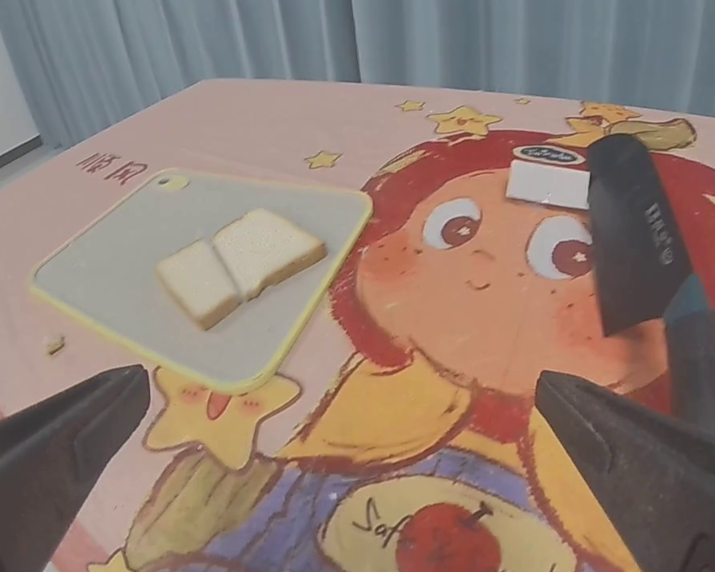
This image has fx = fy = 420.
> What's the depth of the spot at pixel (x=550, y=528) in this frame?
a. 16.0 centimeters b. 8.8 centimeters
a
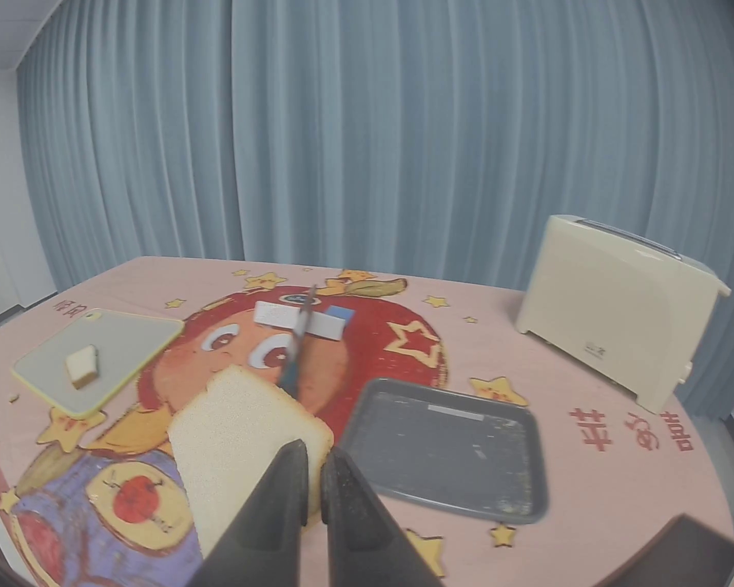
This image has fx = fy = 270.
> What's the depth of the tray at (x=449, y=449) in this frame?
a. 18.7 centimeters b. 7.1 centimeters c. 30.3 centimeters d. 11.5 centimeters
a
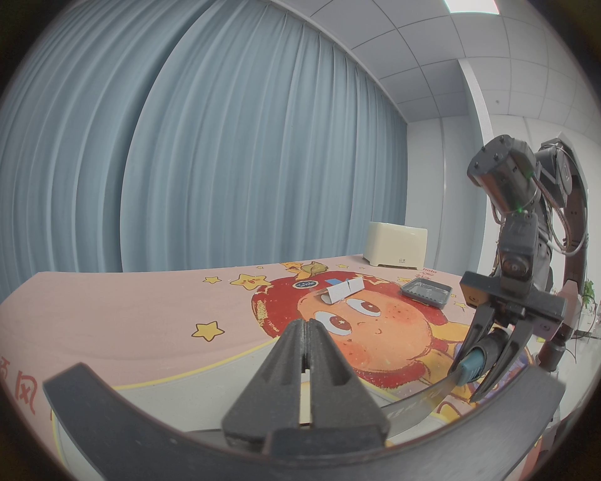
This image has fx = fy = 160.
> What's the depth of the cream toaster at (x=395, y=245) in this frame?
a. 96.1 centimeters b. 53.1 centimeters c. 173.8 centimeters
b
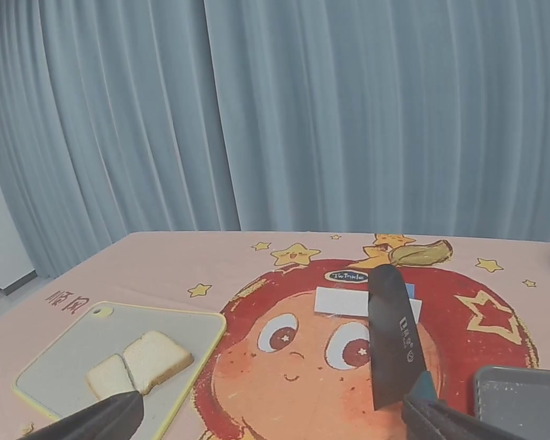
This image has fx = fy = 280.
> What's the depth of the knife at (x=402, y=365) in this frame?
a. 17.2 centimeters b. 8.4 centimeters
a
